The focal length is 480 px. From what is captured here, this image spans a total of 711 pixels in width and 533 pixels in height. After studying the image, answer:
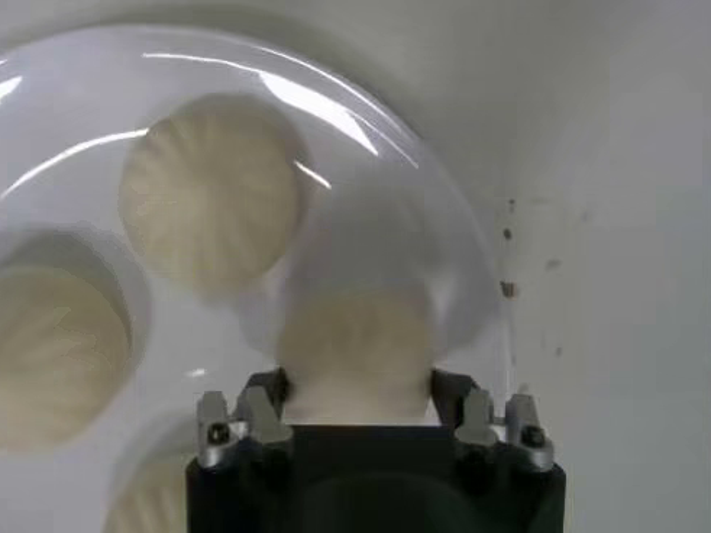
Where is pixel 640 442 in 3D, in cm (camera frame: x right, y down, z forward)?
(16.1, 10.0, 27.3)

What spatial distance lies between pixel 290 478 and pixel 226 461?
0.02 m

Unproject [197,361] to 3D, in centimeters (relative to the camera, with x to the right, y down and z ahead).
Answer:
(-7.6, 4.6, 22.5)

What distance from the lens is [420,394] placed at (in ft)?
0.75

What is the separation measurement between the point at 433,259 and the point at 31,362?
0.607 feet

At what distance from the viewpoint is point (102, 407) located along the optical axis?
210mm

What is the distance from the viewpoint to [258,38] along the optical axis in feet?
0.76

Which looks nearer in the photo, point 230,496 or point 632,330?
point 230,496

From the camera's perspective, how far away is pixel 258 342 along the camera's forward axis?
0.781 ft

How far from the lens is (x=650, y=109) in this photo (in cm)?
27.0

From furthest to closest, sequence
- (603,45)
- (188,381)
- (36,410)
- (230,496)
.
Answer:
(603,45) → (188,381) → (36,410) → (230,496)

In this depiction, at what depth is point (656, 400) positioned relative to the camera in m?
0.27

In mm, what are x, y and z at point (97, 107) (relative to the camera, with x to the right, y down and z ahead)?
(-113, -70, 203)

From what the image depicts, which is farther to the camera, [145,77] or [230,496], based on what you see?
[145,77]

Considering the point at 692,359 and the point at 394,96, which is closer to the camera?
the point at 394,96

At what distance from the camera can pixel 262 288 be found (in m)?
0.23

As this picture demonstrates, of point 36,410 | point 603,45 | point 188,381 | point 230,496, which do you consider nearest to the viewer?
point 230,496

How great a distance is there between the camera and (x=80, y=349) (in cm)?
20.0

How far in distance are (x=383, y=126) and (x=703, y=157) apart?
0.636 feet

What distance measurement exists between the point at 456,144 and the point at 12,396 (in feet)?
0.77

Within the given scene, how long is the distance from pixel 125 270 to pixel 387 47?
0.17 meters

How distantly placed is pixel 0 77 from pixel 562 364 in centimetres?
30.2

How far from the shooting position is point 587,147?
263 mm
